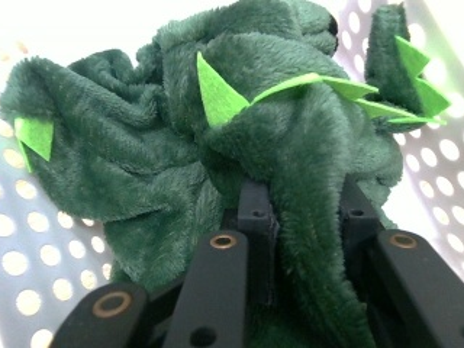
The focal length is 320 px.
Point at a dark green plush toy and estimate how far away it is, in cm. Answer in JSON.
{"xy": [237, 105], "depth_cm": 9.1}
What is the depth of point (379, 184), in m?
0.108
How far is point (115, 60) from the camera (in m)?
0.149
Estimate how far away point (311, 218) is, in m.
0.078
